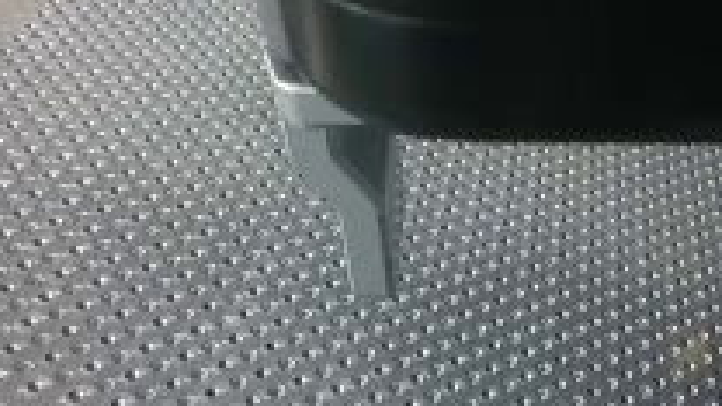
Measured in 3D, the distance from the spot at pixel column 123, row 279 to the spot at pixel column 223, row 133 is 6.3 inches.
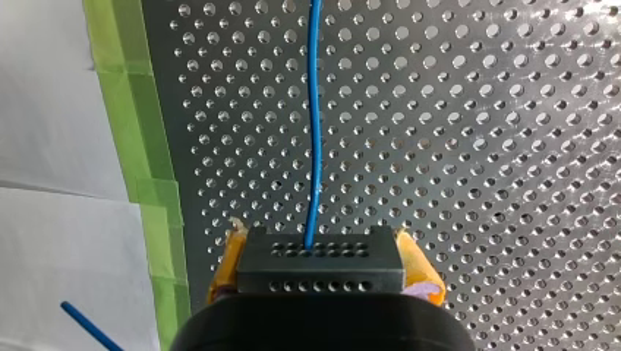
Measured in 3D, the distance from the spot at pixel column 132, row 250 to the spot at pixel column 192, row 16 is 9.3 inches.
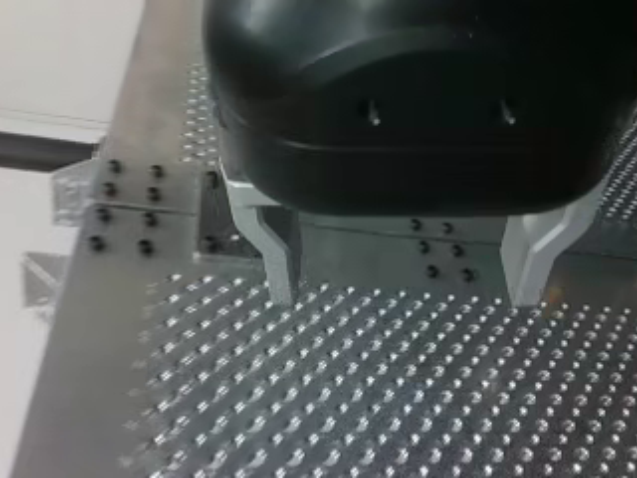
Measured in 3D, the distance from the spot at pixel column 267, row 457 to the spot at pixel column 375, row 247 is 8.1 inches.
